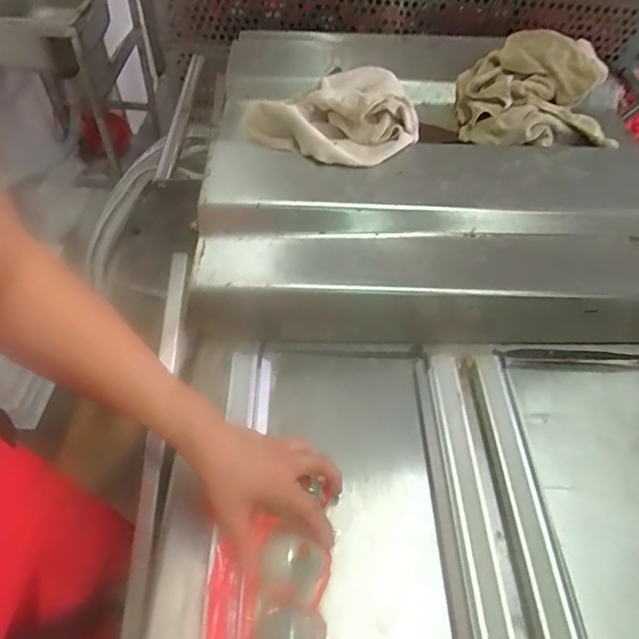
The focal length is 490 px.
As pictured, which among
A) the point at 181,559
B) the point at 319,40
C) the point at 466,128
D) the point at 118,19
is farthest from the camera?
the point at 118,19

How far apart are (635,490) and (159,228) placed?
151.5cm

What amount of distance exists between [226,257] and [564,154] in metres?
0.464

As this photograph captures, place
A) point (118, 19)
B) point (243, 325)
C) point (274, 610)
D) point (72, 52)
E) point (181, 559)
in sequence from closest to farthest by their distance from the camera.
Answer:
point (274, 610), point (181, 559), point (243, 325), point (72, 52), point (118, 19)

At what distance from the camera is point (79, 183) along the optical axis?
184.0 cm

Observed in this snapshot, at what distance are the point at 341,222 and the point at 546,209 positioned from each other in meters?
0.257

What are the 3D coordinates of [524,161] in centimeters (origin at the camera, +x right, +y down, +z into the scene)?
(26.9, -20.8, 64.5)

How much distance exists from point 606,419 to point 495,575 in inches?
9.08

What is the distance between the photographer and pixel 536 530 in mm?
476

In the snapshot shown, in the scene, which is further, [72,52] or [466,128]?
[72,52]

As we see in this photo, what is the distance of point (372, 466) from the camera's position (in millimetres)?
643

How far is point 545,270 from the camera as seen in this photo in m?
0.579

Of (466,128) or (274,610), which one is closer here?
(274,610)

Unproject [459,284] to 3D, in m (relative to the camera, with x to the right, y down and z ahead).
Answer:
(0.164, -0.041, 0.572)

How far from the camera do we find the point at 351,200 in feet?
2.045

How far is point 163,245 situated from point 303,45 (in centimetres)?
92.4

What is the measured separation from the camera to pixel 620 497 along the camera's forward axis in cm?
51.3

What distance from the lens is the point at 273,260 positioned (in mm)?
587

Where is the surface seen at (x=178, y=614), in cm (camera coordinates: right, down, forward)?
(-12.9, 27.1, 44.9)

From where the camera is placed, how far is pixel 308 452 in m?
0.478

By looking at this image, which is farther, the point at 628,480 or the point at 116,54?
the point at 116,54

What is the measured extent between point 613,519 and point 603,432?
94 millimetres

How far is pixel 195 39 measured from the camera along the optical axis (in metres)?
1.182
